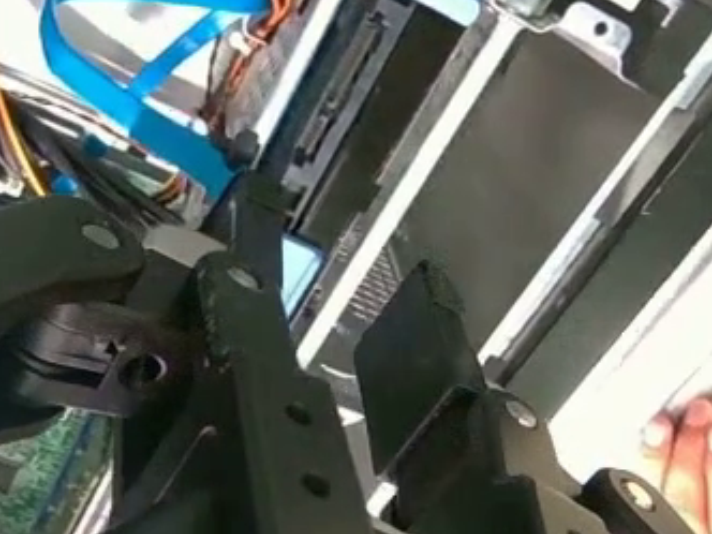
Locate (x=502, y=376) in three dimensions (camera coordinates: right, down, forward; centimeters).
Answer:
(3.9, 2.9, 23.0)

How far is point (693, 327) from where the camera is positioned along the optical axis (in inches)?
17.85

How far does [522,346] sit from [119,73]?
211mm

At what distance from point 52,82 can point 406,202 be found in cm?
19.4

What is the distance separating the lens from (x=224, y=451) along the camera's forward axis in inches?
3.45

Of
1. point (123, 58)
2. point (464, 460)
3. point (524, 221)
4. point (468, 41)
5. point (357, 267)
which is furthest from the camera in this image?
point (123, 58)

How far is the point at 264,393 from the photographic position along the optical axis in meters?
0.093

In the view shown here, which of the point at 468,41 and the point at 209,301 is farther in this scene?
the point at 468,41

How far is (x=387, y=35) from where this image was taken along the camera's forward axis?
0.202m

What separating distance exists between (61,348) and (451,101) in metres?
0.132

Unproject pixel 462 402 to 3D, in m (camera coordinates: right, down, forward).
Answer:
(0.017, 0.022, 0.137)

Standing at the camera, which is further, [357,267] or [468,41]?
[357,267]

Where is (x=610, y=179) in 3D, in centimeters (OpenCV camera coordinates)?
(6.0, -2.1, 21.1)

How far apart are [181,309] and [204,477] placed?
3.4 centimetres

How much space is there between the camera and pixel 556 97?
0.948 ft

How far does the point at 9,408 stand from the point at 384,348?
0.245 ft

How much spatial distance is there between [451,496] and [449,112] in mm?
114

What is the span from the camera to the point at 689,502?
46.0 centimetres

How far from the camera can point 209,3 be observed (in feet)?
0.775

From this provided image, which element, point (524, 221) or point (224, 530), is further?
point (524, 221)

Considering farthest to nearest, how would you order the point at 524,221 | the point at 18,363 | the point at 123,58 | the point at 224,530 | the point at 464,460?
the point at 123,58
the point at 524,221
the point at 464,460
the point at 18,363
the point at 224,530

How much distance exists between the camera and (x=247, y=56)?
0.895ft

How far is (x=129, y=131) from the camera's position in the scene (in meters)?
0.171
